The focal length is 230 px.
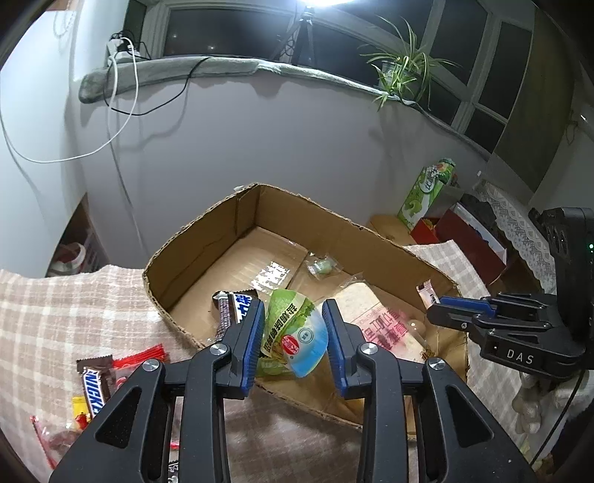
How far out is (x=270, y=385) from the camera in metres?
0.156

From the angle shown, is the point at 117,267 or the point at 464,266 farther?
the point at 464,266

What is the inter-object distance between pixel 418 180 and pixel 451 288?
0.708 metres

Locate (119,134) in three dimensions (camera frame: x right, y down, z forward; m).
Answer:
(-0.411, -0.267, 0.377)

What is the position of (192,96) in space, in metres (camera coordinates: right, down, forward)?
(-0.219, -0.330, 0.387)

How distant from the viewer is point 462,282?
306 mm

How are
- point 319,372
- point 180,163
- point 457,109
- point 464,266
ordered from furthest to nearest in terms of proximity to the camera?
point 457,109
point 180,163
point 464,266
point 319,372

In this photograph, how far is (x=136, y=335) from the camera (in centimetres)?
15.6

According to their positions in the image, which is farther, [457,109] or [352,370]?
[457,109]

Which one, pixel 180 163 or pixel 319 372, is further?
pixel 180 163

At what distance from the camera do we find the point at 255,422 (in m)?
0.136

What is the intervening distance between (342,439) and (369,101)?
0.682m

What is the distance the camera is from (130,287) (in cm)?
18.4

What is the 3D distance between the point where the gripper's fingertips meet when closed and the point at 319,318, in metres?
0.031

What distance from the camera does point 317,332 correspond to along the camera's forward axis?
9.7 cm

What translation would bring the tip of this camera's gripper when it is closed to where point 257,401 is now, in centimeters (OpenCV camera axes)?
(-2.8, 8.7, 1.9)

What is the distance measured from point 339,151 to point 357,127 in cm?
8.8

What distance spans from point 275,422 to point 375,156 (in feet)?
2.340

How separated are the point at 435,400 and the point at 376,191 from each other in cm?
79.6

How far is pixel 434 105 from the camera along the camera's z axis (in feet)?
4.260

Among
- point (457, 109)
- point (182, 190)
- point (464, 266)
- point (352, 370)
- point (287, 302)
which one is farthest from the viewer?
point (457, 109)

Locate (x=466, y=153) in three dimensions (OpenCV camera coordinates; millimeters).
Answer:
(756, -409, 718)

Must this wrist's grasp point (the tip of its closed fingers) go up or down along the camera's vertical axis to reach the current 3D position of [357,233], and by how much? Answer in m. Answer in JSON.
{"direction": "up", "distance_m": 0.049}

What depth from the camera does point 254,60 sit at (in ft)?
1.195

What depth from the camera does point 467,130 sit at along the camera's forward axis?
140.5 cm

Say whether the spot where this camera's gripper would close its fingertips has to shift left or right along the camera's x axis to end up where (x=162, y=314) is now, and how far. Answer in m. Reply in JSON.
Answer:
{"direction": "left", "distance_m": 0.081}

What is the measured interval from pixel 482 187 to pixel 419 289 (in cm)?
118.3
